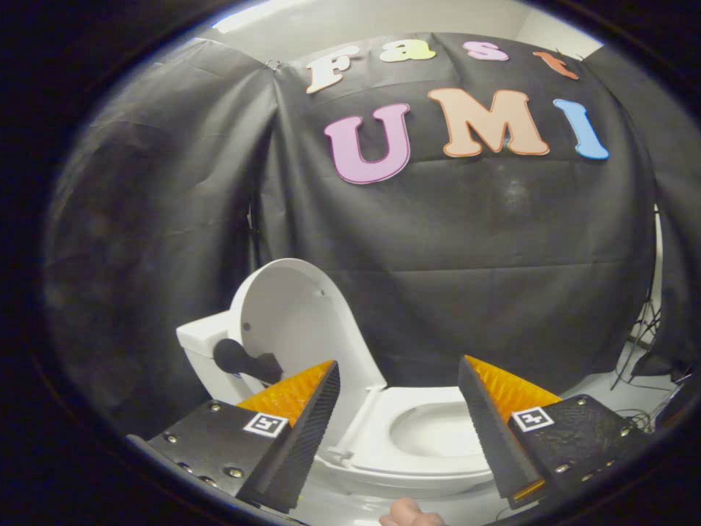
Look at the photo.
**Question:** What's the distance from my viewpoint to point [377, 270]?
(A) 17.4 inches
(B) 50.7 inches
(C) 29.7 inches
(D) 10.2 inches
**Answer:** (C) 29.7 inches

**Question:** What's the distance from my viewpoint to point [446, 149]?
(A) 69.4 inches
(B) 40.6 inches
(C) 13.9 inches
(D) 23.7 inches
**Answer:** (D) 23.7 inches

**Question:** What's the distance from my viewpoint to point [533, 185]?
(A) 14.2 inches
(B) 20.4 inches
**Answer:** (B) 20.4 inches

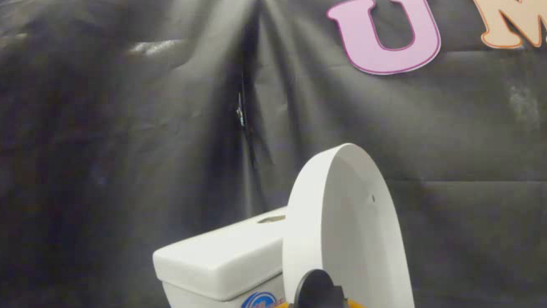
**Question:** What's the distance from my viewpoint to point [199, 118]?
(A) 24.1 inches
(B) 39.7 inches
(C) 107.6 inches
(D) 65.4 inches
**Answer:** (A) 24.1 inches

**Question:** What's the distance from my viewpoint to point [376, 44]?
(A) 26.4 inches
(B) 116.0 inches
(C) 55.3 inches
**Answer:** (A) 26.4 inches

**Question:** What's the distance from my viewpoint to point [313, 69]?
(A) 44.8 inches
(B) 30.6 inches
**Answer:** (B) 30.6 inches

